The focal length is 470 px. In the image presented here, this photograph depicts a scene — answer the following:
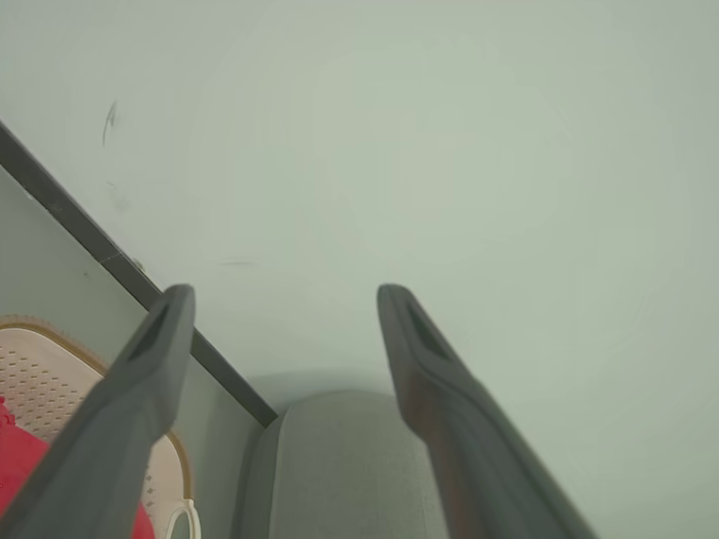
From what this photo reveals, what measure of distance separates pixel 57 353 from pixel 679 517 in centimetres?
130.4

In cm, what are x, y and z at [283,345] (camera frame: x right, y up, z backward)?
(-12.8, -12.8, -78.1)

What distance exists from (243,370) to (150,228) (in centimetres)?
32.6

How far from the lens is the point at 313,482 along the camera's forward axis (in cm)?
67.8

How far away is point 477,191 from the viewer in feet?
1.953

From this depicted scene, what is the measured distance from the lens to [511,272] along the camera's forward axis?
677 millimetres

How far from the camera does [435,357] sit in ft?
0.274

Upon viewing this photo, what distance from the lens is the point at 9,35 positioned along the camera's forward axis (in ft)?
1.468

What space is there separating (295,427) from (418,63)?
57.8cm

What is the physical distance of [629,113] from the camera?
1.745ft

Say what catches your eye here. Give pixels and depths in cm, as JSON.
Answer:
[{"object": "basket", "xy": [2, 350], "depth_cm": 37.7}]

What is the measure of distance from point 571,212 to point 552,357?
27.5cm

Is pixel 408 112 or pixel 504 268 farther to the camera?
pixel 504 268

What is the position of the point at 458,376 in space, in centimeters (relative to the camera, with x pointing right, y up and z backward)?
(1.6, -1.7, -8.0)

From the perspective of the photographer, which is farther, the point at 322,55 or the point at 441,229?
the point at 441,229

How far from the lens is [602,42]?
482 mm

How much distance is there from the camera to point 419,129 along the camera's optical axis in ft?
1.773

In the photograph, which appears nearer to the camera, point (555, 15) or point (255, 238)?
point (555, 15)
